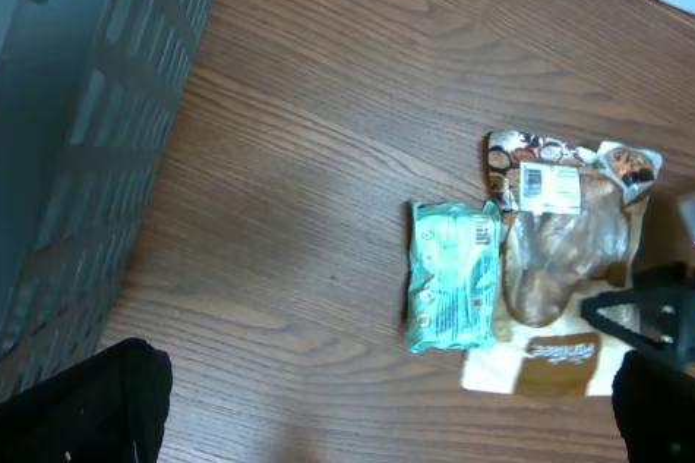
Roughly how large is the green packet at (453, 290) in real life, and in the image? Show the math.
Real span ≈ 11.4 cm
Endpoints: (451, 348), (457, 204)
Span in the image = sqrt((457 - 451)^2 + (348 - 204)^2) = 144 px
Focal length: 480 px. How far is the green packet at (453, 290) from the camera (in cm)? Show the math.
Depth = focal length * real span / span in the image = 480 * 11.4 / 144 = 38.0 cm
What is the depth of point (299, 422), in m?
0.390
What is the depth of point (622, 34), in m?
0.427
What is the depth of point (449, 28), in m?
0.395
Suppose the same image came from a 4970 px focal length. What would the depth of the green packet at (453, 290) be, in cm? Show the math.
Depth = focal length * real span / span in the image = 4970 * 11.4 / 144 = 393.5 cm
